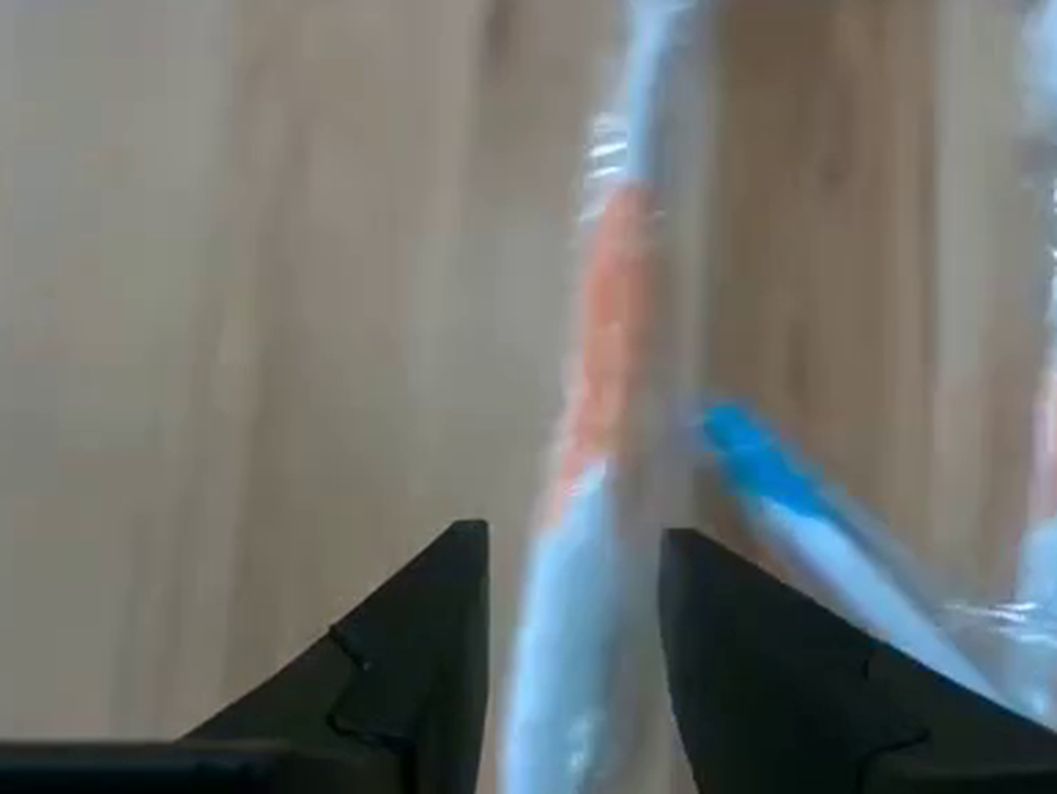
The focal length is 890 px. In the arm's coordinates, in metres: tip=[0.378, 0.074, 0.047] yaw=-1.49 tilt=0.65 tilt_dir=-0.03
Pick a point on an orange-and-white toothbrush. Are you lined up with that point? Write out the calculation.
Orange-and-white toothbrush: pixel (584, 447)
Going straight down, the gripper lands at: (551, 604)
Error right in the image ≈ 0.006 m
Error up in the image ≈ 0.027 m
Image right, in the arm's axes = (cos(yaw), sin(yaw)) = (cos(-1.49), sin(-1.49)) = (0.081, -0.997)
Image up, in the arm's axes = (-sin(yaw), cos(yaw)) = (0.997, 0.081)
Move = error right × image right + error up × image up = 0.006 × (0.081, -0.997) + 0.027 × (0.997, 0.081) = (0.027, -0.004) m
New position = tip + move = (0.378, 0.074) + (0.027, -0.004) = (0.405, 0.070) m
Distance to move = √(0.027² + (-0.004)²) = 0.027 m
Lined up (within 0.02 m)? 0.027 ≥ 0.02, so no
